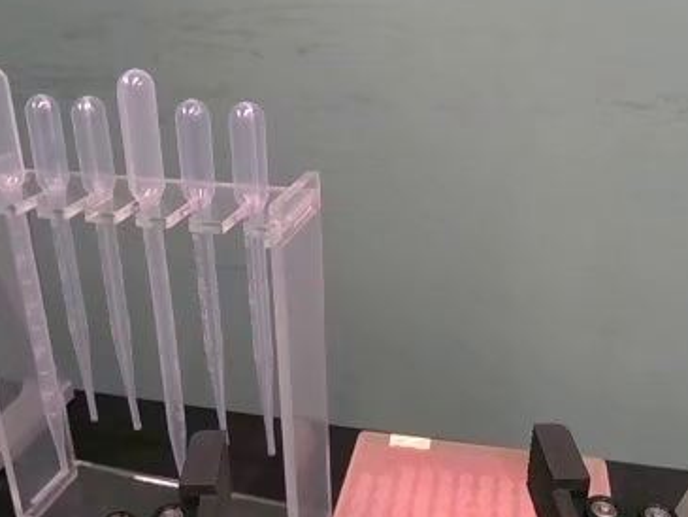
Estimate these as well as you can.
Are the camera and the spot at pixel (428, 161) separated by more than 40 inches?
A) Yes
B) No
B) No
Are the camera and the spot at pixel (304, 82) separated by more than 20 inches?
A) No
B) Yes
B) Yes
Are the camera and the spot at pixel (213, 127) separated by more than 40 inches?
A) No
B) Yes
A) No
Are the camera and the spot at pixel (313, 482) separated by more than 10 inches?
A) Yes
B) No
A) Yes
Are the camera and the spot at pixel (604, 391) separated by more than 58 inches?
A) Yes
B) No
B) No
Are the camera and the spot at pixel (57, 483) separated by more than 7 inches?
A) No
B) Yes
B) Yes
